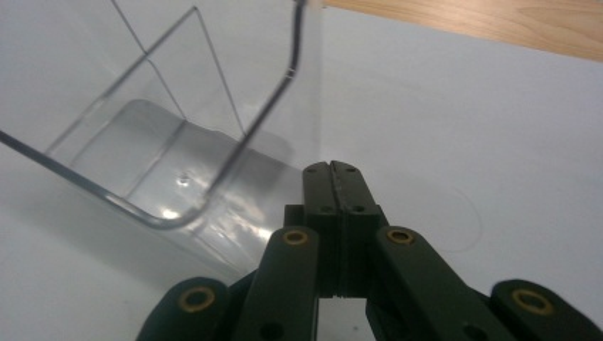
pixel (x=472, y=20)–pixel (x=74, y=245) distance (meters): 0.290
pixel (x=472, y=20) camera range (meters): 0.229
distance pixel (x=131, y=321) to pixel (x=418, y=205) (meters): 0.136
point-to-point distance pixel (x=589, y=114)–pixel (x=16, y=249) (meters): 0.299
